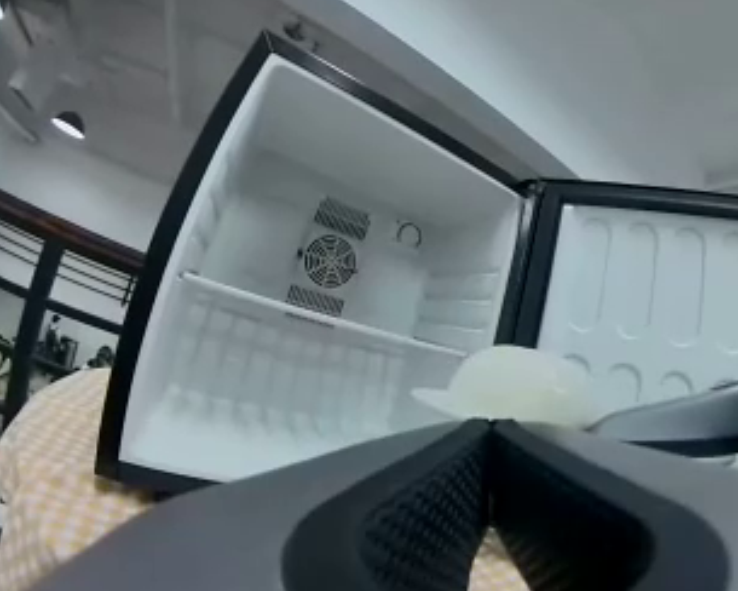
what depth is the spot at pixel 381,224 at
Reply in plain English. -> Looking through the camera, the spot at pixel 381,224 is about 24.4 in away.
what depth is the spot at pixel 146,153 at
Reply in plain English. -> Looking through the camera, the spot at pixel 146,153 is about 138.1 in away.
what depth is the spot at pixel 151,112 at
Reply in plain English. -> Looking through the camera, the spot at pixel 151,112 is about 134.6 in away.
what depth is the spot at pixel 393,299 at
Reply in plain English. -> Looking through the camera, the spot at pixel 393,299 is about 24.8 in away.
